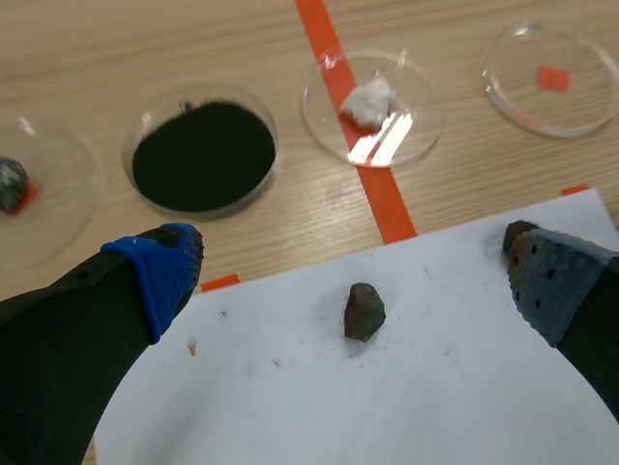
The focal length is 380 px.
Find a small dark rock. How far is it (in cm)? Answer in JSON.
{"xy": [365, 312], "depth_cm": 17.9}
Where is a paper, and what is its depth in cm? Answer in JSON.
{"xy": [319, 397], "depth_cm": 18.5}
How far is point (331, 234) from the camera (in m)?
0.216
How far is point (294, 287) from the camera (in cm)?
20.4
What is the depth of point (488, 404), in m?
0.188
